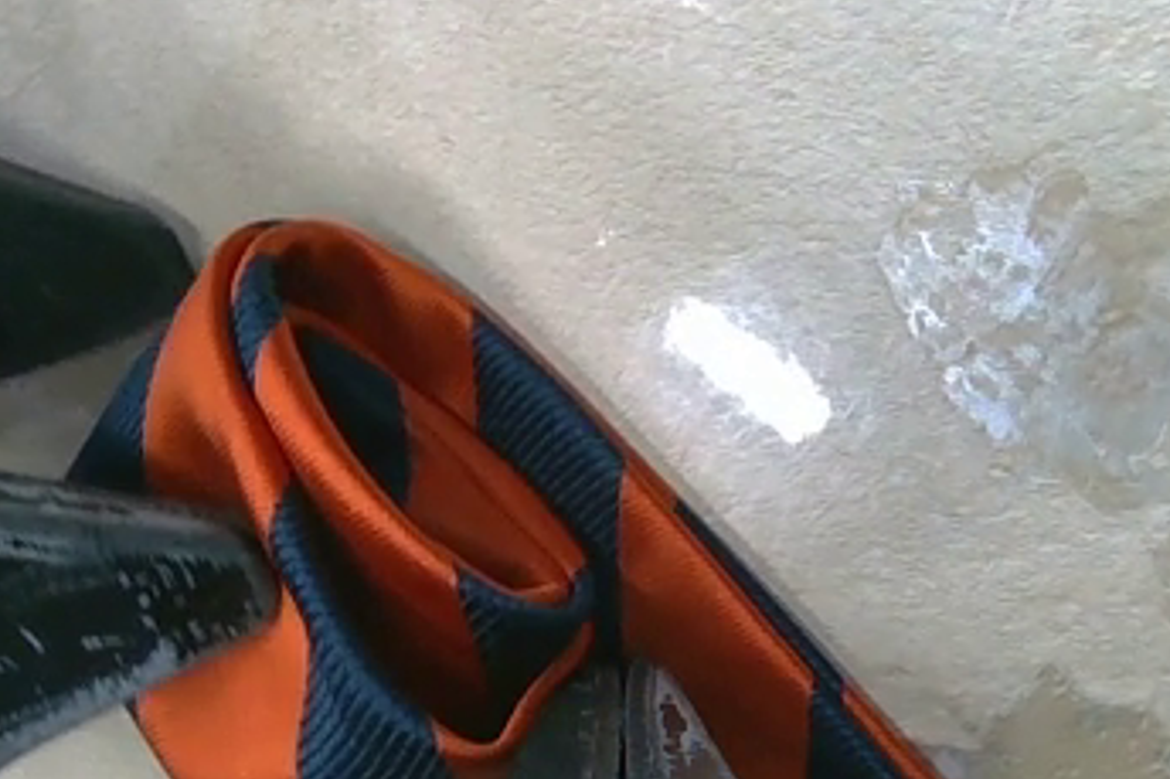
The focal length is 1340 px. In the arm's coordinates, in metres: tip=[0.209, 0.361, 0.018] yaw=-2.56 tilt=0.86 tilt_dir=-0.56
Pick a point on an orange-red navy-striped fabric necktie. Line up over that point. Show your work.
Orange-red navy-striped fabric necktie: at (352, 685)
Spot straight below the gripper: (623, 695)
Offset right in the picture ≈ -0.011 m
Offset up in the picture ≈ 0.007 m
Picture right, in the arm's axes = (cos(yaw), sin(yaw)) = (cos(-2.56), sin(-2.56)) = (-0.836, -0.549)
Picture up, in the arm's axes = (-sin(yaw), cos(yaw)) = (0.549, -0.836)
Move = offset right × picture right + offset up × picture up = -0.011 × (-0.836, -0.549) + 0.007 × (0.549, -0.836) = (0.013, 0.000) m
New position = tip + move = (0.209, 0.361) + (0.013, 0.000) = (0.222, 0.361) m
Length of the move = √(0.013² + 0.000²) = 0.013 m
Lined up to begin with (within 0.02 m)? 0.013 < 0.02, so yes
